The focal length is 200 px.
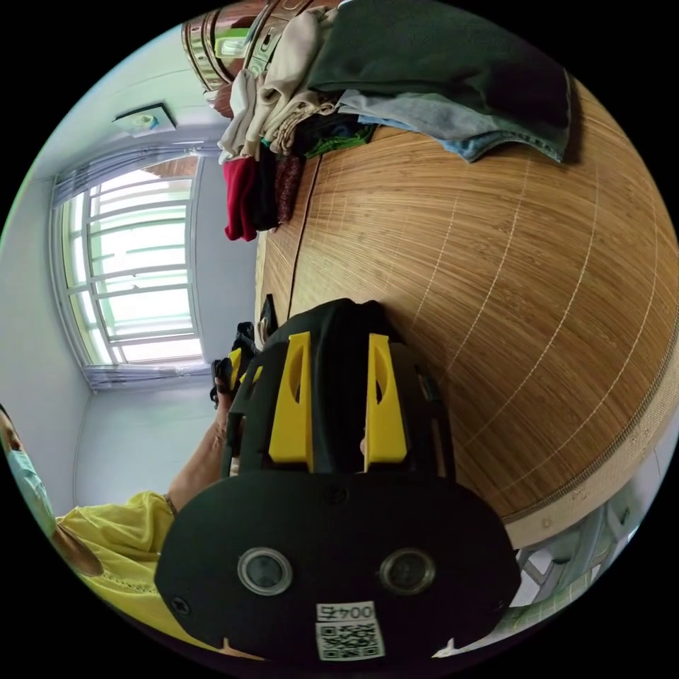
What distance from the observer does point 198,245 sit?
142.5 centimetres

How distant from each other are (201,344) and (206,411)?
84.7 cm

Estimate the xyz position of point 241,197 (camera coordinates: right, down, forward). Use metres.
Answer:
(-0.276, -0.421, 0.423)

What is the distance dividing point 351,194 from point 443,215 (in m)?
0.192

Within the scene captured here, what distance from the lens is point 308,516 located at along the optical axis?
4.0 cm

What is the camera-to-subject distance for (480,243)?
126 millimetres

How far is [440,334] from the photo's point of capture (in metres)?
0.176

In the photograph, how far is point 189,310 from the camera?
1915 mm

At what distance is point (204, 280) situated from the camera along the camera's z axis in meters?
1.651

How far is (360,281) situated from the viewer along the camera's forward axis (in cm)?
28.2

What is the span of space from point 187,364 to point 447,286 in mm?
3048

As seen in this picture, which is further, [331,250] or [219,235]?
[219,235]

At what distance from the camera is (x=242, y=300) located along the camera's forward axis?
1.911 meters

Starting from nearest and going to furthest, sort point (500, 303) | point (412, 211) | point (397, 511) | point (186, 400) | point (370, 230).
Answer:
1. point (397, 511)
2. point (500, 303)
3. point (412, 211)
4. point (370, 230)
5. point (186, 400)

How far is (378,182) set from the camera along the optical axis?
0.215m

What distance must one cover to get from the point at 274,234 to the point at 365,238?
660mm

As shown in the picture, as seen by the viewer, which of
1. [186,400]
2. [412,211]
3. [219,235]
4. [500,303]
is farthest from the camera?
[186,400]

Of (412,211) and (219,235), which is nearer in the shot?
(412,211)

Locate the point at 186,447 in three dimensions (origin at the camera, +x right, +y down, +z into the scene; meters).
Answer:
(-1.637, 1.090, 1.562)

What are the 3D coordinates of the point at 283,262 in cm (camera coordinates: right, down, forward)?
(-18.9, -28.6, 61.9)

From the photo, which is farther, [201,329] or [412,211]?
[201,329]

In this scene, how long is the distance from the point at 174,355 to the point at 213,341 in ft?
2.734

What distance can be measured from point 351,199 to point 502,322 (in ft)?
0.955
